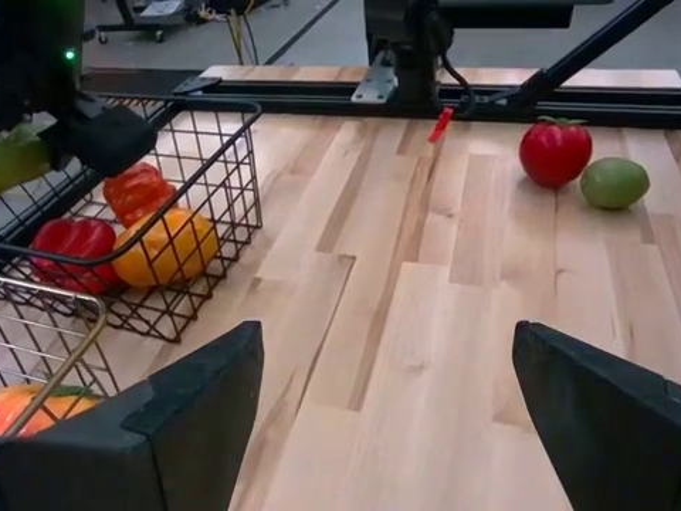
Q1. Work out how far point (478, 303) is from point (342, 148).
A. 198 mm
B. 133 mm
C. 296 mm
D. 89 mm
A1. C

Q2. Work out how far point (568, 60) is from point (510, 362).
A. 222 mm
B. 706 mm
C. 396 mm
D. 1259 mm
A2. C

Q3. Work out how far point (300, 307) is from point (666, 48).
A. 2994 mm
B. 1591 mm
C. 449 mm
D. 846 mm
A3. A

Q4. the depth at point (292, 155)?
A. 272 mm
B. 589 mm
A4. B

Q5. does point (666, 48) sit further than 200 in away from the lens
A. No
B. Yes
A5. A

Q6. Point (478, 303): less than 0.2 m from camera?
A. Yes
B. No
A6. B

